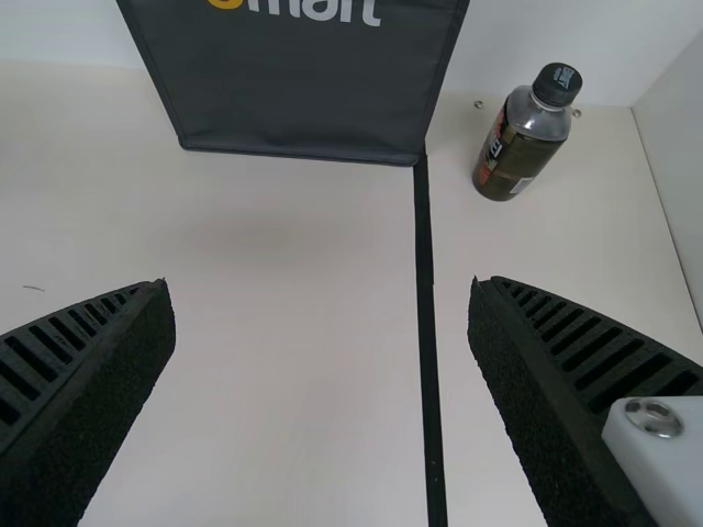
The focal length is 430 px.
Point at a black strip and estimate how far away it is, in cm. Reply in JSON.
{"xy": [421, 175], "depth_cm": 53.9}
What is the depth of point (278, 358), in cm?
42.8
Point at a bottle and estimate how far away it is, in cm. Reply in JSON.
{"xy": [533, 123], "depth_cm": 42.3}
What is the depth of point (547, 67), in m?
0.405
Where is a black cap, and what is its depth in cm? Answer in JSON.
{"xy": [557, 85], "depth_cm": 39.4}
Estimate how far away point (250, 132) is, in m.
0.508
